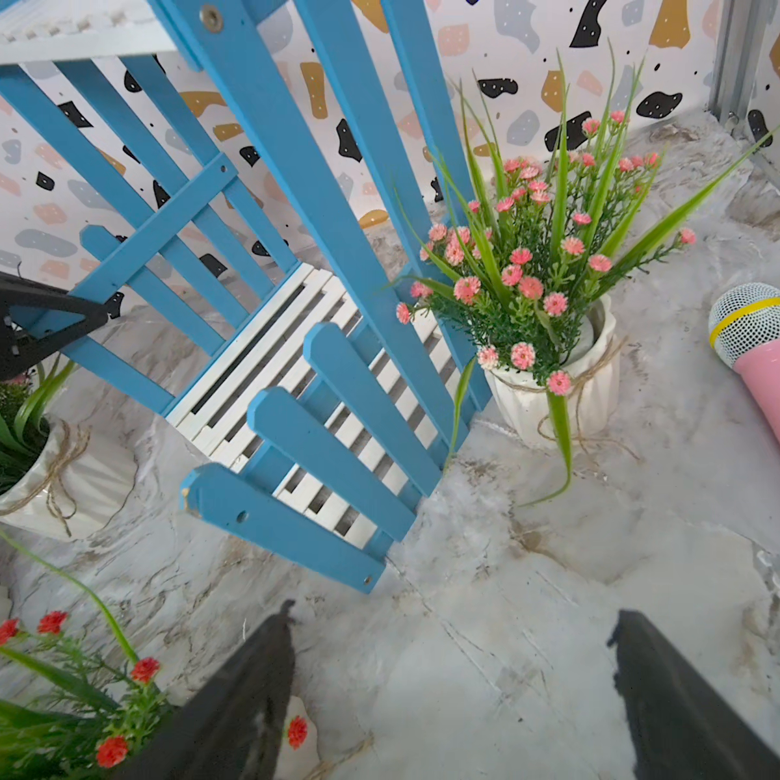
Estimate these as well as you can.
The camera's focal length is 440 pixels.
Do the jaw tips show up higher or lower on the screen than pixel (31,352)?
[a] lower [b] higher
[a]
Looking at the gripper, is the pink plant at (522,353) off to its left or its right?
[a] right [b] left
[a]
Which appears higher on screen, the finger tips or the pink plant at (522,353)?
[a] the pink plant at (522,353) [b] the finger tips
[a]
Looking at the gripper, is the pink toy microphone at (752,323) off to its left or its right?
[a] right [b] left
[a]
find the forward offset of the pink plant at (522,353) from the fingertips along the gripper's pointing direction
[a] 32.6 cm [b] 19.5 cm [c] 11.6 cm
[c]
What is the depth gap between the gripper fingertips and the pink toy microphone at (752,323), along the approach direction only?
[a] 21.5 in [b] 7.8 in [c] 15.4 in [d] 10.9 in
[b]
